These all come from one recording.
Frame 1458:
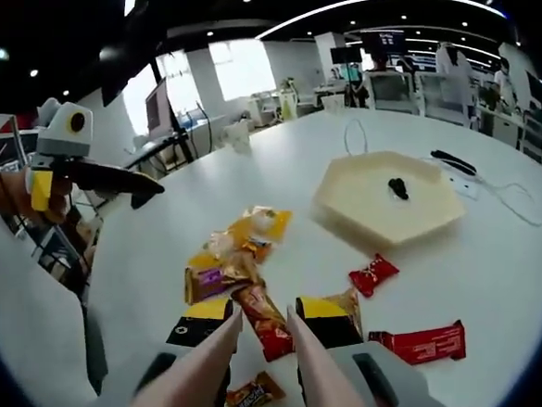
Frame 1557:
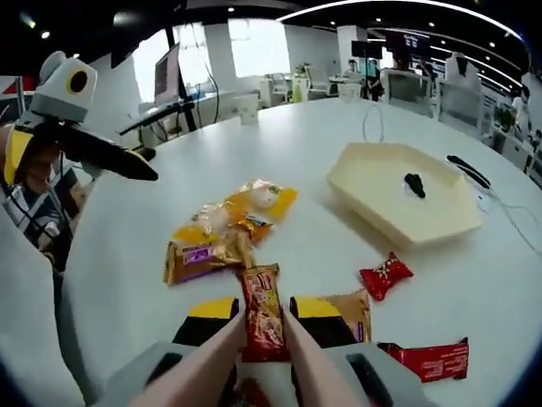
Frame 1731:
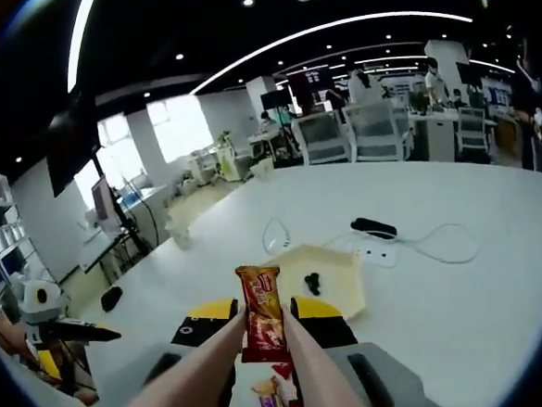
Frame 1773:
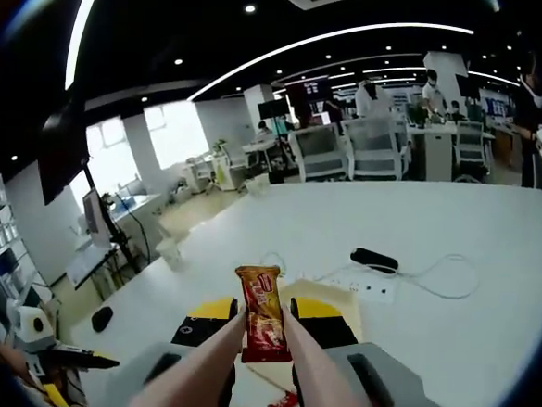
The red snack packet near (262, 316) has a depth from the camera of 96 mm.
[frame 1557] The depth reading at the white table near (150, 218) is 229 mm.
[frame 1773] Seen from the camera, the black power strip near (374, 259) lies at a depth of 370 mm.
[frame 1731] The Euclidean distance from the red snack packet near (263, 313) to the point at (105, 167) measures 4756 mm.
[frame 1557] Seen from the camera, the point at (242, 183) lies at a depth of 269 mm.
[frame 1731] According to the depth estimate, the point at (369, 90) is 1575 mm from the camera.
